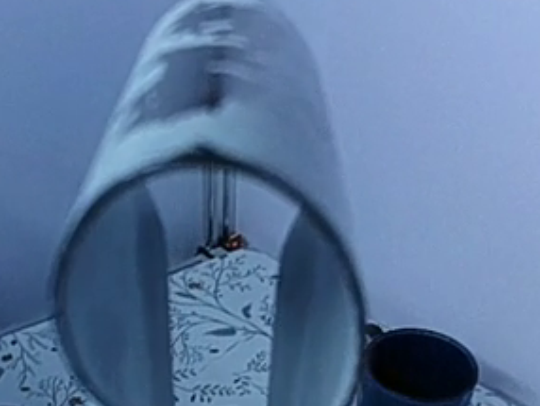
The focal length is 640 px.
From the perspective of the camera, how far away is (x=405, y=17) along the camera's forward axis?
56.7cm

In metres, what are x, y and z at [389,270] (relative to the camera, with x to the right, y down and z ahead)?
(0.124, 0.069, 0.655)

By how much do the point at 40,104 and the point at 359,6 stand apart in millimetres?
334

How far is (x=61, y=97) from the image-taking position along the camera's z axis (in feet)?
2.096

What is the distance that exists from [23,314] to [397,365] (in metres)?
0.428

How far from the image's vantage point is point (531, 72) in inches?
19.28

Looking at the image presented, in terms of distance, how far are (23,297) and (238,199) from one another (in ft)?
0.962

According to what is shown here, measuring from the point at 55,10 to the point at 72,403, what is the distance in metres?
0.379

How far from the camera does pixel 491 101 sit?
52.4 cm

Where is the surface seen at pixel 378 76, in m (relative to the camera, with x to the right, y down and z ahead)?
(0.105, -0.122, 0.608)

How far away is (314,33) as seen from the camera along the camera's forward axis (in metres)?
0.652

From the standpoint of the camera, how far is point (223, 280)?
71.8 centimetres

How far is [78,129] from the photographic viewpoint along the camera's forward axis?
2.188 ft

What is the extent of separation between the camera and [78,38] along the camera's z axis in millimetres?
630

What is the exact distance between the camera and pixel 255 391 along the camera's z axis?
0.553m

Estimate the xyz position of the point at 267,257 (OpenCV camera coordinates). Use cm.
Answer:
(-0.3, 6.6, 77.2)
